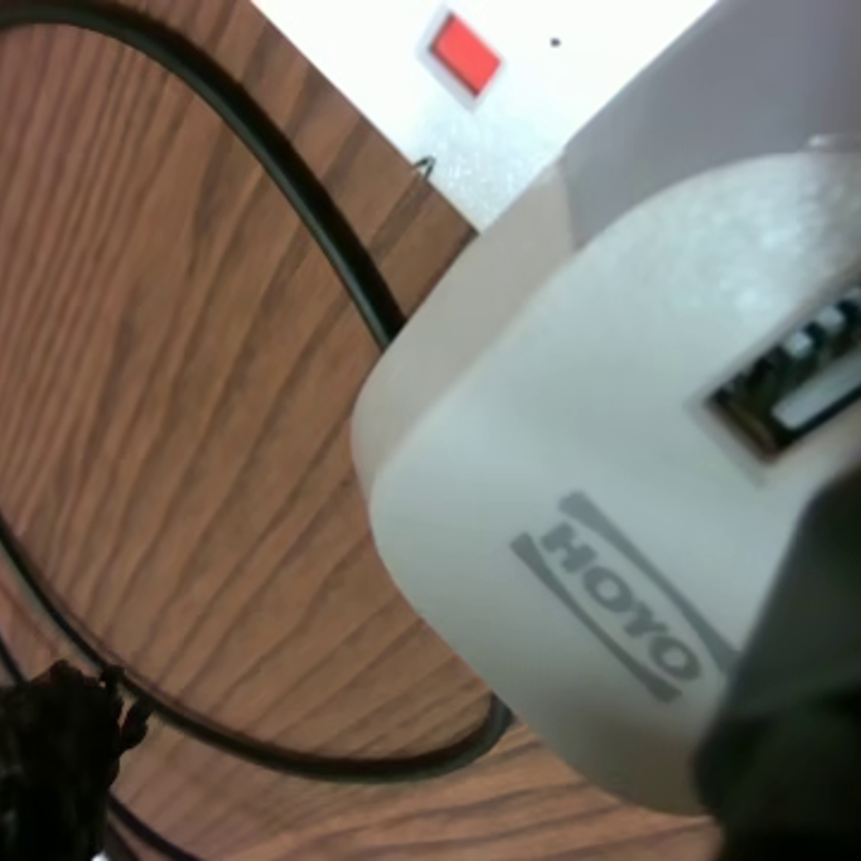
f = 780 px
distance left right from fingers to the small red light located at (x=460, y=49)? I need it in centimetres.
Left by 0.2 centimetres
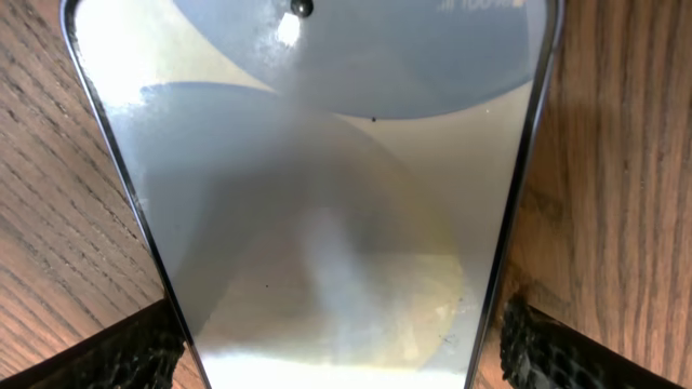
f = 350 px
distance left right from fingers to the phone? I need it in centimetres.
Left by 0.4 centimetres
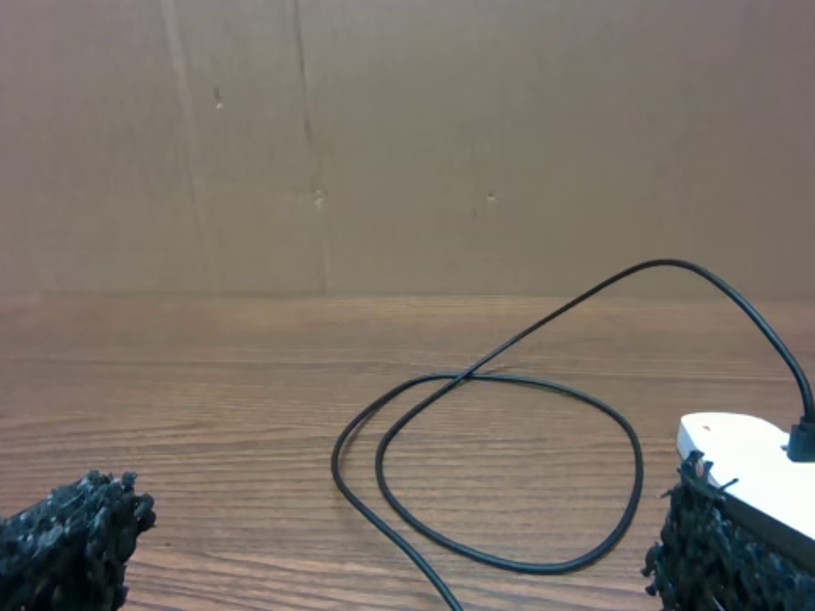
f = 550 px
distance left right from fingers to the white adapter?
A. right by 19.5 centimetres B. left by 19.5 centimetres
A
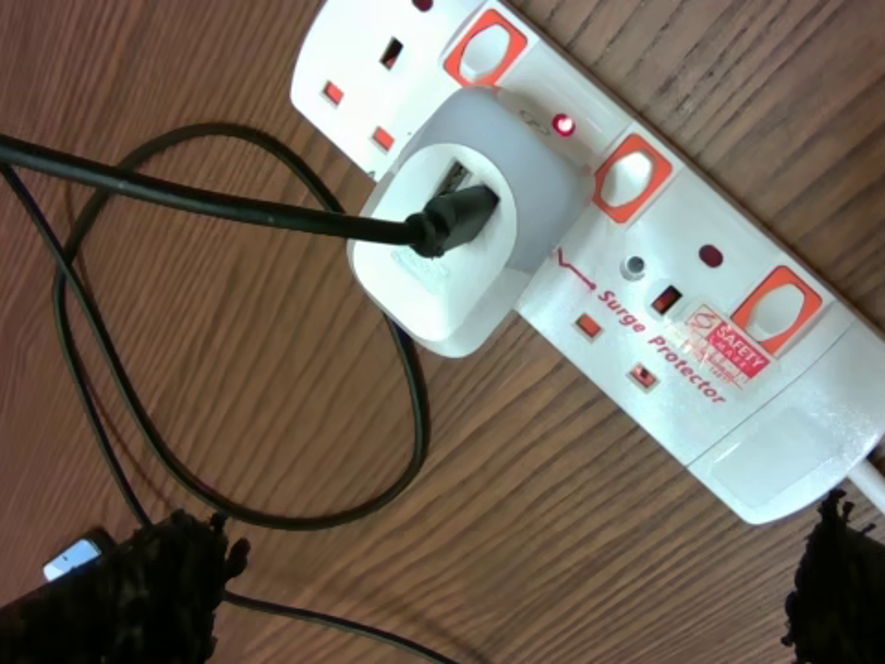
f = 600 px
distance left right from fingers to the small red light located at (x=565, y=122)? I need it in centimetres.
Right by 1.3 centimetres
